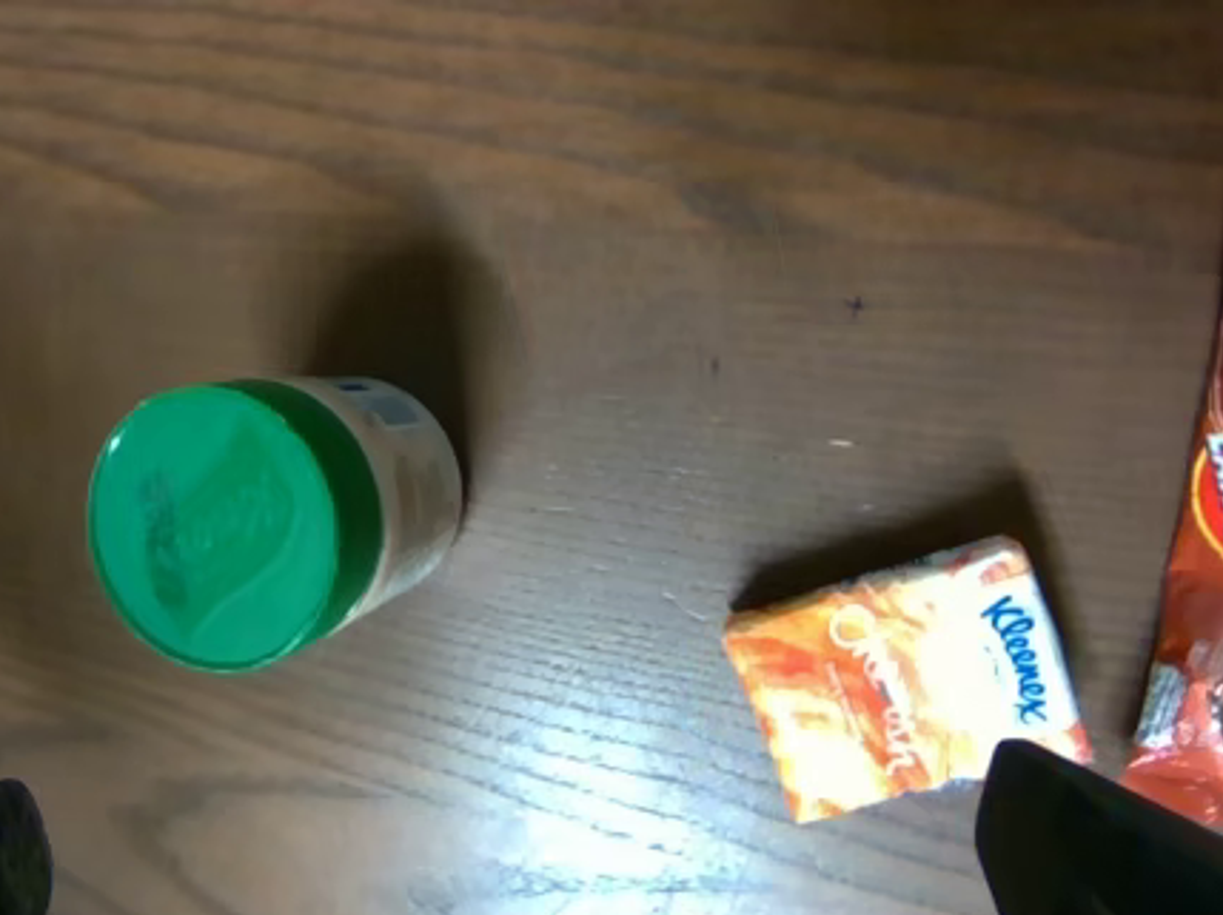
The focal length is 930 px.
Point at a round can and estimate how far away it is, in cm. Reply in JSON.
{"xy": [275, 494], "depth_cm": 19.9}
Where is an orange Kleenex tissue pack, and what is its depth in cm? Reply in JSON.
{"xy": [902, 668], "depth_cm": 21.7}
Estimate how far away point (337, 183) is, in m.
0.274
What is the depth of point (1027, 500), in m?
0.230
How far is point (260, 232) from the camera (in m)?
0.284
